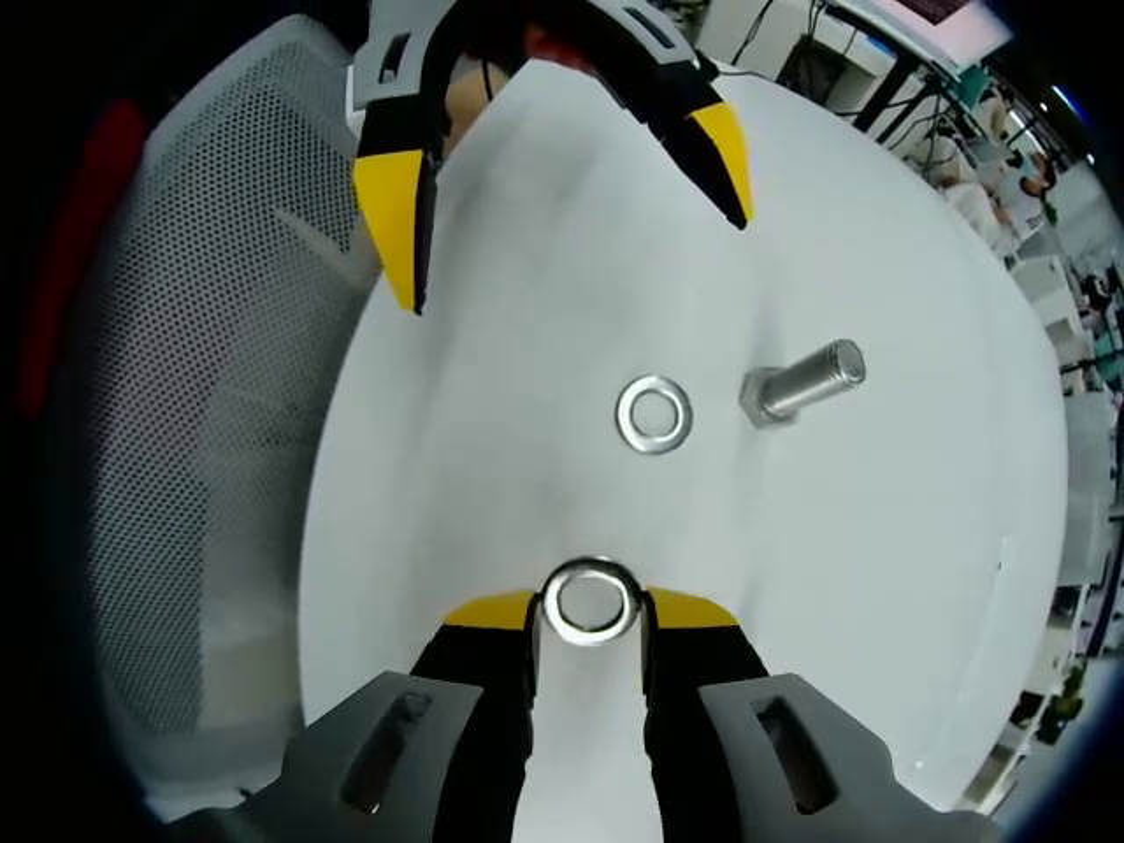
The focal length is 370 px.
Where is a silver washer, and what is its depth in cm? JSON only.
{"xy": [650, 385], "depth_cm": 16.9}
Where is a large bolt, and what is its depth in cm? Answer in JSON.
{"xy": [775, 394], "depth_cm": 14.9}
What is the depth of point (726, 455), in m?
0.166
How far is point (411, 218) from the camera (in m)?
0.080
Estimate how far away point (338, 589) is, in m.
0.149
